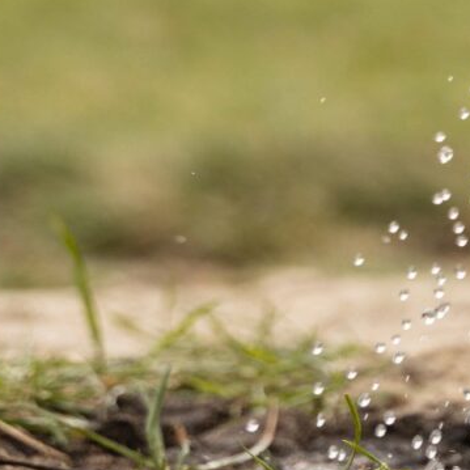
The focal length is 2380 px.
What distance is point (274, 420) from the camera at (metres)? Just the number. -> 1.211
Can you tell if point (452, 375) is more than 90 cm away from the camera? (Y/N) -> Y
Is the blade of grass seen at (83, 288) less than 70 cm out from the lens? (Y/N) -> N
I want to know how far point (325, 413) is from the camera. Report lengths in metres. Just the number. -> 1.234
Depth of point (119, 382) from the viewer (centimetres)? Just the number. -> 124.3
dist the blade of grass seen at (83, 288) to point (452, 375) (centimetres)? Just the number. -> 20.2
